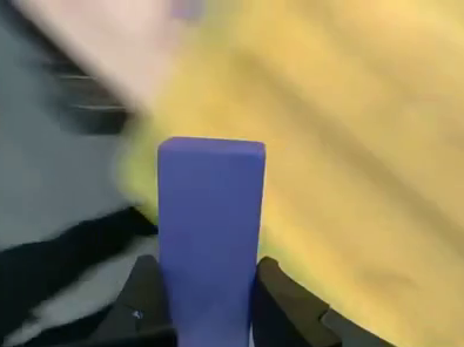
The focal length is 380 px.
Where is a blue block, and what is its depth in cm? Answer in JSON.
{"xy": [210, 169], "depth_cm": 8.6}
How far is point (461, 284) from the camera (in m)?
0.23
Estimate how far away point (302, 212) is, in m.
0.28
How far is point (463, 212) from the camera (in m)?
0.23
